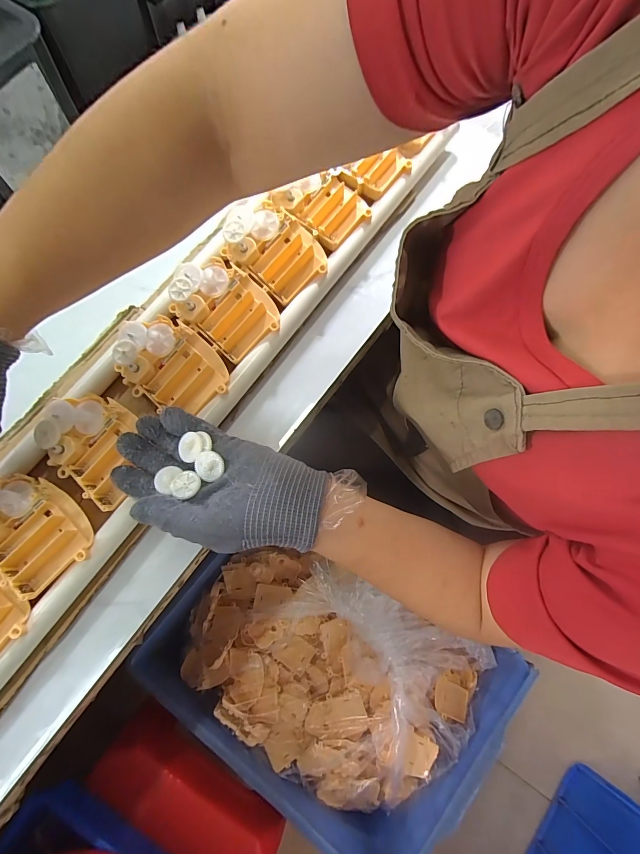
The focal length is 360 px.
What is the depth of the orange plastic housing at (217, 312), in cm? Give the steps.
Endpoints: (179, 269), (264, 340)
Real size ≈ 10.0 cm
Apparent size = √((264 − 179)² + (340 − 269)²) = 111 px
Depth = focal length × real size / apparent size = 360 × 10.0 / 111 = 32.4 cm
